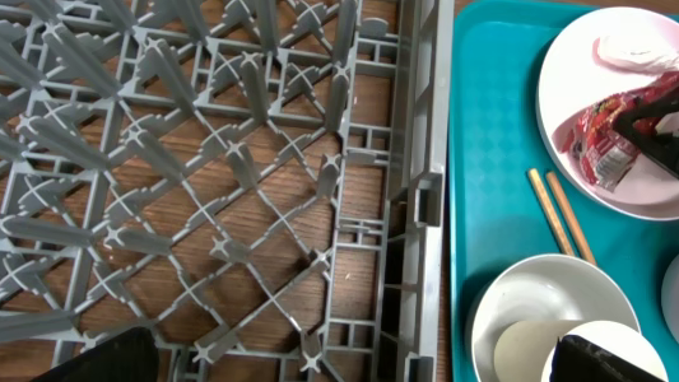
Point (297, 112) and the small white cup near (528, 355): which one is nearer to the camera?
the small white cup near (528, 355)
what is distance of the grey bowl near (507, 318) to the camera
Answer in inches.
~12.0 in
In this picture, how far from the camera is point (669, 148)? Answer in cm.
~26.4 cm
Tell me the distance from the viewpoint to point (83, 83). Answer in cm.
~30.8 cm
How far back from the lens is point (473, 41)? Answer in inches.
~14.0 in
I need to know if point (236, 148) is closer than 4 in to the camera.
no
